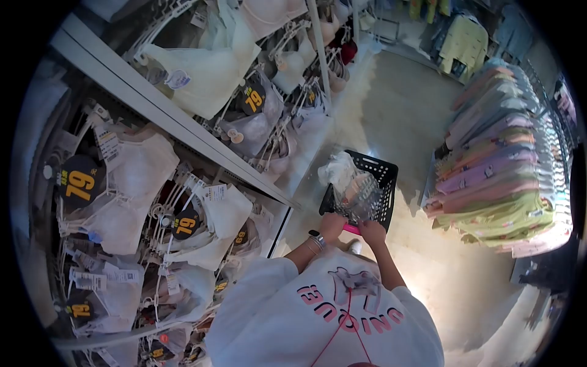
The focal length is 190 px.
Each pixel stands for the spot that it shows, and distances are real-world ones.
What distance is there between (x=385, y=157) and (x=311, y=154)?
72.8 cm

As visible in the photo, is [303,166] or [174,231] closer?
[174,231]

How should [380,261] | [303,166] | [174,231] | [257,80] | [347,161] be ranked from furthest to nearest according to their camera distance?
[303,166] > [347,161] > [257,80] > [380,261] > [174,231]

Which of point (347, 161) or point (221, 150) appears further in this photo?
point (347, 161)

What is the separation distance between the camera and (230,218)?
1.827ft

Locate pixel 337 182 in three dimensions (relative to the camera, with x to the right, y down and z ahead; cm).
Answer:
(22.8, -4.1, 104.3)

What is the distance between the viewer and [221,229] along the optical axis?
0.529m

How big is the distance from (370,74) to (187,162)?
6.522 feet

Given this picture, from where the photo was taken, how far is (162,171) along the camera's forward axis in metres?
0.347

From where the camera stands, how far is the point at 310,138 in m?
1.146

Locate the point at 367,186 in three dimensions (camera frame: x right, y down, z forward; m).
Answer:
(0.488, -0.024, 1.240)

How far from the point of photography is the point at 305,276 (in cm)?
36.4

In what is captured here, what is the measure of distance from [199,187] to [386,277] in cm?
57.7

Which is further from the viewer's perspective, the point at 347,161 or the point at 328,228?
the point at 347,161

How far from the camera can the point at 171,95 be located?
283mm

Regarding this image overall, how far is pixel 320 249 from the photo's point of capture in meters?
0.547

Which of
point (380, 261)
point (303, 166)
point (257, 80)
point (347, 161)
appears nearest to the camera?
point (380, 261)

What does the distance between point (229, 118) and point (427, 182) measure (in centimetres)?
155.8

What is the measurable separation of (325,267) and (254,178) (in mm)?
407

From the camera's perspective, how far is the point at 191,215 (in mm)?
459

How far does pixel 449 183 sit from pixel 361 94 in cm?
129.2

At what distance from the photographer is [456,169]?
0.688m

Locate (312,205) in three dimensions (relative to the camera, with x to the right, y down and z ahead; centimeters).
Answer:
(12.5, 13.6, 159.9)
